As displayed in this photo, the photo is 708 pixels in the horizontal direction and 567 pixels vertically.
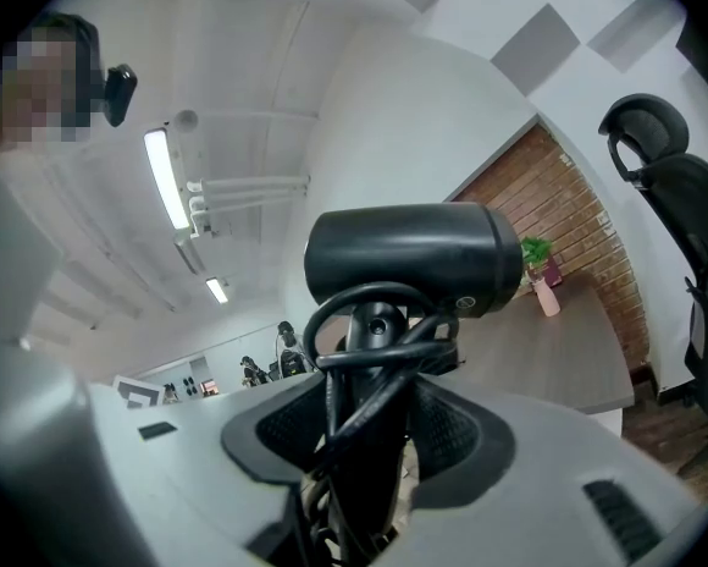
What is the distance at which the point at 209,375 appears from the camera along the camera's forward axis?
3.85 meters

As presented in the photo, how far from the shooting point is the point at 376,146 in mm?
1124

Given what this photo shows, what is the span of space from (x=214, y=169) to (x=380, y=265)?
271.4 cm

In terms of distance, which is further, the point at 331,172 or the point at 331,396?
the point at 331,172

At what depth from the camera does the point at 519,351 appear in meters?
0.41

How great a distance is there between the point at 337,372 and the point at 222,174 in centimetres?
277.2

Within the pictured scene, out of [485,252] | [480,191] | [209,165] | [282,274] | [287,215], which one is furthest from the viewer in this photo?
[282,274]

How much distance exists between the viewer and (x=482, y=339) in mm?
655

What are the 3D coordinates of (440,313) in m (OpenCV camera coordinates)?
(0.048, 0.017, 0.095)

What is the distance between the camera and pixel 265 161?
72.57 inches

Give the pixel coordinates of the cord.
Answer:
(341, 342)

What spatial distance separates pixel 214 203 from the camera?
161.8 centimetres

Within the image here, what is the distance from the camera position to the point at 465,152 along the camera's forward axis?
701 millimetres

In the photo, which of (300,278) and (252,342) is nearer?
(300,278)

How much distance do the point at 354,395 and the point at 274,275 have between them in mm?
4807

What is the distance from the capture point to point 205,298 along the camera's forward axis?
3965mm

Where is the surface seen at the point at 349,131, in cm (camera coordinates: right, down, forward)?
(-4.9, -126.7, 127.0)

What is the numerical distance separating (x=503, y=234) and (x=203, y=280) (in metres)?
4.58
